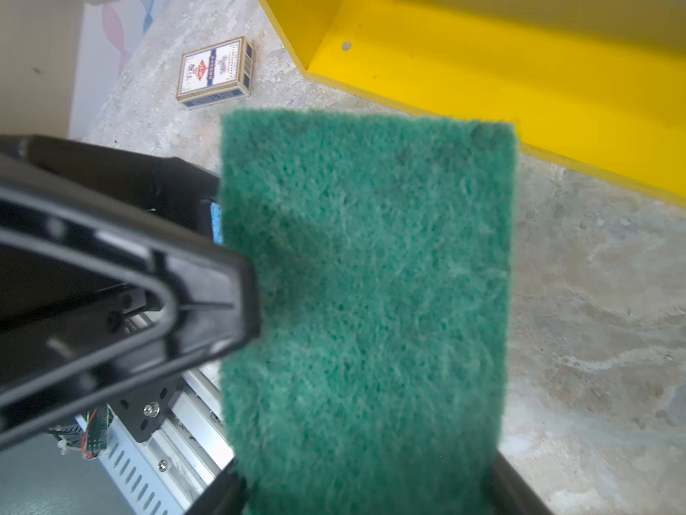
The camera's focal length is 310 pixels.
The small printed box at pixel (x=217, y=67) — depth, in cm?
35.1
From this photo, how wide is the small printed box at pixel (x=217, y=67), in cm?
6.4
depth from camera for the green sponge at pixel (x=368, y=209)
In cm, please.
6.7
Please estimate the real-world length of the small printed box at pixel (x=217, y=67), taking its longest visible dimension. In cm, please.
9.1
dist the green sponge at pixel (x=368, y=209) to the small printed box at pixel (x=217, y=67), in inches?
15.4
